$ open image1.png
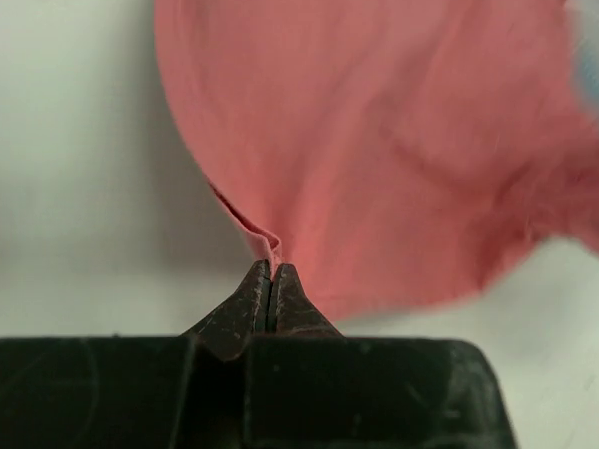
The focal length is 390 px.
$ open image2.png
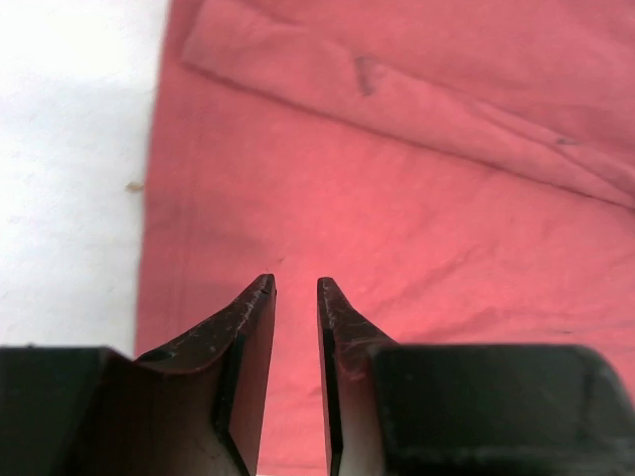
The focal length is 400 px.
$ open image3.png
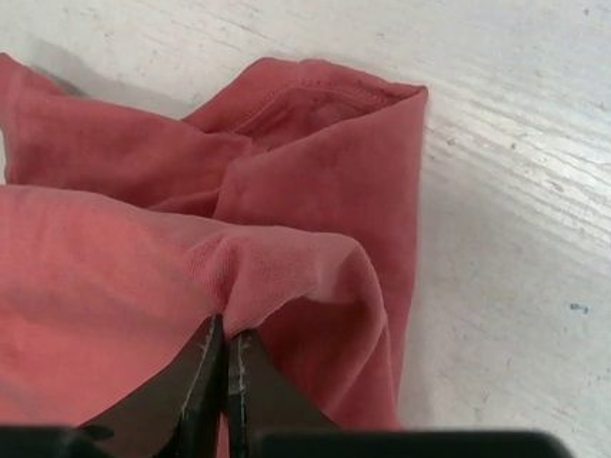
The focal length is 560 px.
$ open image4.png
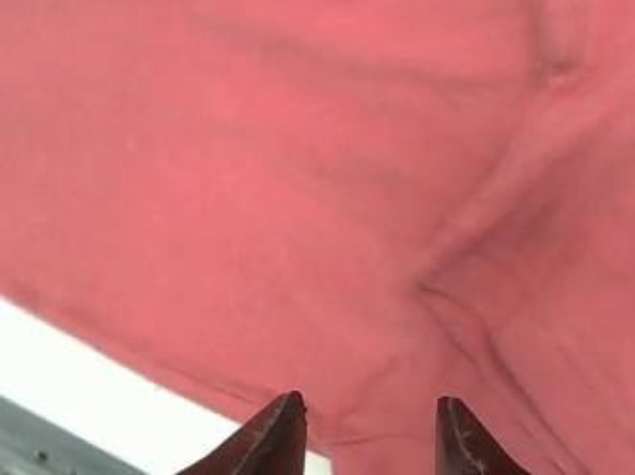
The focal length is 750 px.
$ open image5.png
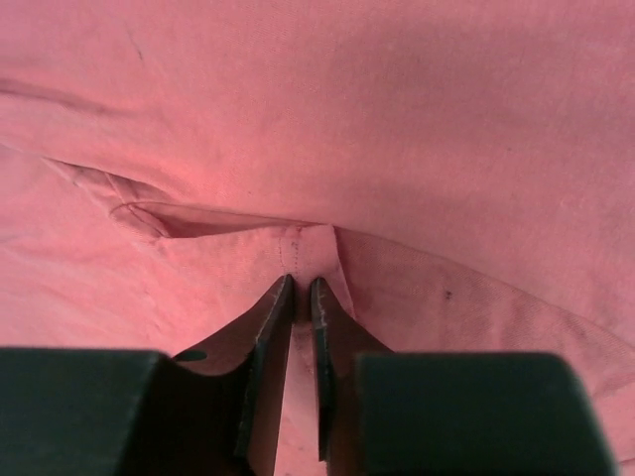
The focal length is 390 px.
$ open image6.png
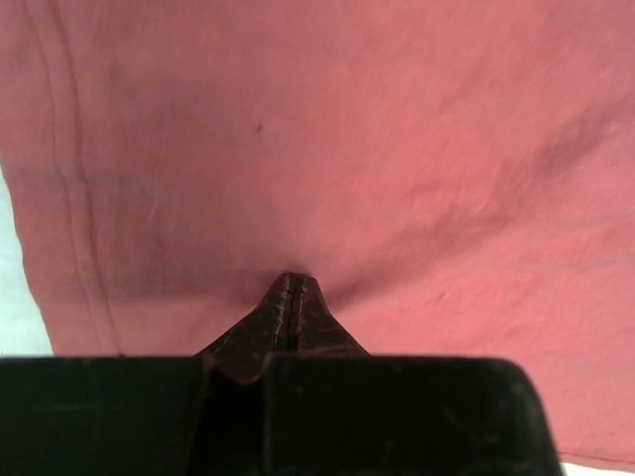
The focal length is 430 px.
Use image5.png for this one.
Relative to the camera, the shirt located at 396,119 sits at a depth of 13.6cm.
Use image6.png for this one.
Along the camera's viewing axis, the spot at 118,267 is 14.4cm out.
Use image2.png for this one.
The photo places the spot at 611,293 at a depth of 24.9cm.
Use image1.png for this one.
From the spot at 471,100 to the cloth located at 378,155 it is 12.9cm.
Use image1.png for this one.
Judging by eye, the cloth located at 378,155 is 37.9cm from the camera.
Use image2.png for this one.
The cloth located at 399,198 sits 21.2cm from the camera.
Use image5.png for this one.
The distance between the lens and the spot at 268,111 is 15.0cm.
